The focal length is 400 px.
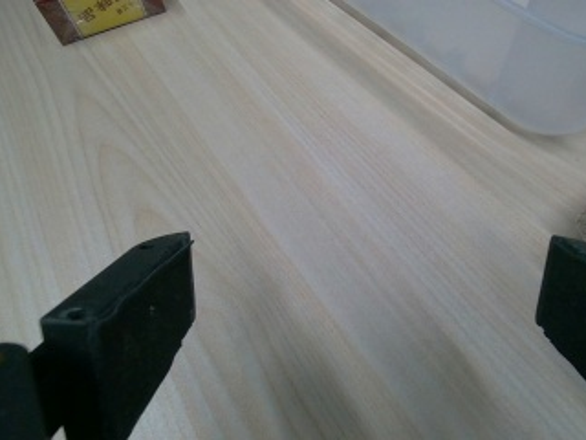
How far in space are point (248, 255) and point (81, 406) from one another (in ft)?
0.285

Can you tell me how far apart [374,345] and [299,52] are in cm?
14.8

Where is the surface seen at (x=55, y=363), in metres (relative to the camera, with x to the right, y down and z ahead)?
(-0.034, 0.021, 0.060)

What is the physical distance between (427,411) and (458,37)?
13.7cm

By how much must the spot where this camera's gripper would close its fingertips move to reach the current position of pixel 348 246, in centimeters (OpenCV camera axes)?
(0.2, 0.3, 3.1)

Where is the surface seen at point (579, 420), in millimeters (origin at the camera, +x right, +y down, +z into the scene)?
(81, 57, 106)

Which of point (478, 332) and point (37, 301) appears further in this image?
point (37, 301)

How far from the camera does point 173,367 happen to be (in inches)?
5.03

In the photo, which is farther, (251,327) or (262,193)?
(262,193)

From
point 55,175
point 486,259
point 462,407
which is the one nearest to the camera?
point 462,407

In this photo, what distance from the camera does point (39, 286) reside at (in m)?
0.148

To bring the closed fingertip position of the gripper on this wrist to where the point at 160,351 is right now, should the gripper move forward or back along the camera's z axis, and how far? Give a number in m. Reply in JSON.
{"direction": "back", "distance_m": 0.035}

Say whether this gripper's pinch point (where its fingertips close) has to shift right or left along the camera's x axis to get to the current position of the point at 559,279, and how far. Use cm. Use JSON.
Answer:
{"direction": "right", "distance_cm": 3.9}

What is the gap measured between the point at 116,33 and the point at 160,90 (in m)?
0.059

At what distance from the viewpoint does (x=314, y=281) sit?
13.7cm

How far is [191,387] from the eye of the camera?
12.4 centimetres

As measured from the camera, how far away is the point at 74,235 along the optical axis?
0.158 meters

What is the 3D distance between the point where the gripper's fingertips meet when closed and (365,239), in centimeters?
3.4

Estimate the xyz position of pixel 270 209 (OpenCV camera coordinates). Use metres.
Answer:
(-0.008, -0.004, 0.154)

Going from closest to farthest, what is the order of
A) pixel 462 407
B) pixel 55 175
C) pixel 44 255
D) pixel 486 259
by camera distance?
pixel 462 407 < pixel 486 259 < pixel 44 255 < pixel 55 175

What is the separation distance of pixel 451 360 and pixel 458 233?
0.045m

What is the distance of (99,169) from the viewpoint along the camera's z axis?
0.572 ft

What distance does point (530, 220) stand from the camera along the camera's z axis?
0.460 feet

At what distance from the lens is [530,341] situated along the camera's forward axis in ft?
0.388

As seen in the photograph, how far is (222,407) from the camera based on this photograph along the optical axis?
12.0 cm

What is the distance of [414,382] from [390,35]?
0.161 metres

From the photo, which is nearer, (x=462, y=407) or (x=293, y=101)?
(x=462, y=407)
